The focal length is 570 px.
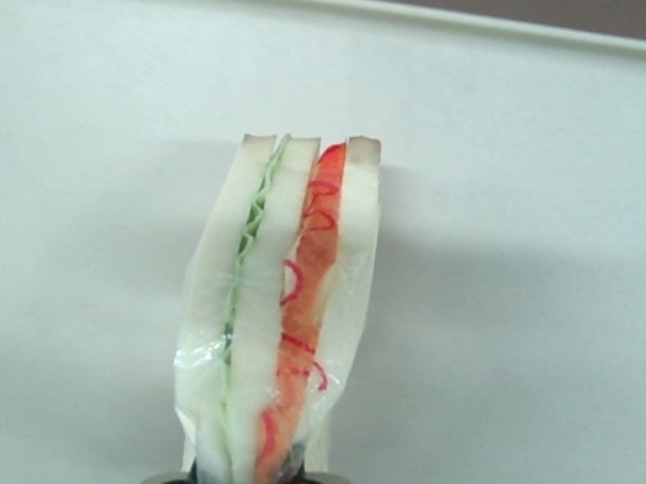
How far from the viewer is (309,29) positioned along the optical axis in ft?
0.738

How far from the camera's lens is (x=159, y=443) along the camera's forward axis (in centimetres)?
25.4

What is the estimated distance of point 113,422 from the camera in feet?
0.824

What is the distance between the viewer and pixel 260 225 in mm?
148

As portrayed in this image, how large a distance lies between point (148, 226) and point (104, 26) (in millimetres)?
80

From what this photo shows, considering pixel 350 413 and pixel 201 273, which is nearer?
pixel 201 273

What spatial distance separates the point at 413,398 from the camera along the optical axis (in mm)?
257

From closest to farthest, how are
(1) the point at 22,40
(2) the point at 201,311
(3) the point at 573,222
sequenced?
1. (2) the point at 201,311
2. (1) the point at 22,40
3. (3) the point at 573,222

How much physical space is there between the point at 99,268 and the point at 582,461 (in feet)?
0.784

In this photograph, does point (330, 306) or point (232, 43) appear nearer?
point (330, 306)

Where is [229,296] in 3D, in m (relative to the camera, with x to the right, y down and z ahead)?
(-0.023, 0.013, 0.136)

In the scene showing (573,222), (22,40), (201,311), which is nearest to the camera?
(201,311)

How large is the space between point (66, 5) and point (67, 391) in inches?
6.40

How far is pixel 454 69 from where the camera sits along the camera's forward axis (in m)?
0.231

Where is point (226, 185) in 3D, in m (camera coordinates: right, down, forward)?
(-0.027, -0.016, 0.159)

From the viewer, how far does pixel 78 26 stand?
0.220 metres

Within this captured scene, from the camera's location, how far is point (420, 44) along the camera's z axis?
0.228m

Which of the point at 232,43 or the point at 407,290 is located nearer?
the point at 232,43

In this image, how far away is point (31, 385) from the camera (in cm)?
24.6

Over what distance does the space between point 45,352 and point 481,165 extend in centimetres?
20.5

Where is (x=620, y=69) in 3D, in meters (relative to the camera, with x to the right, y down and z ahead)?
(0.119, -0.069, 0.234)

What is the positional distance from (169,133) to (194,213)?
3.4cm

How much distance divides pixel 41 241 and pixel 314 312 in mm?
153
